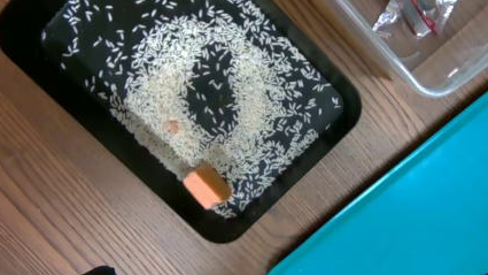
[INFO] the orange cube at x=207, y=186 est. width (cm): 4
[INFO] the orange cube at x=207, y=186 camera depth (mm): 323
